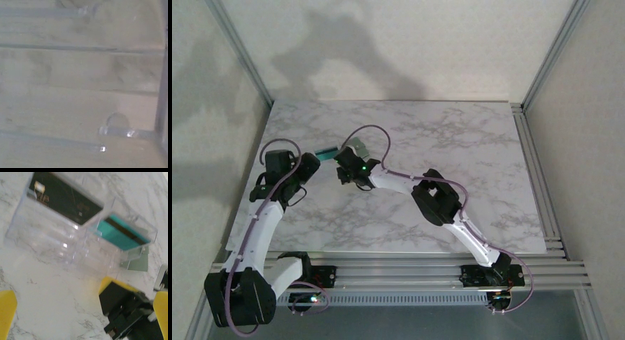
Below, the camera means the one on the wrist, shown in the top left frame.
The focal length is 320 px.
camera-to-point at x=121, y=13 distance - 13.0cm
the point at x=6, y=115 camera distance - 13.7cm
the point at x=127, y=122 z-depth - 11.5cm
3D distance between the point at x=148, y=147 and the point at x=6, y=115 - 6.1cm
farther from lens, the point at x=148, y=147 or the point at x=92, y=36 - The point at x=92, y=36
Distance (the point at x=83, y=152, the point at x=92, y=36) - 4.6cm
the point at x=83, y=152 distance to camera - 11.9cm
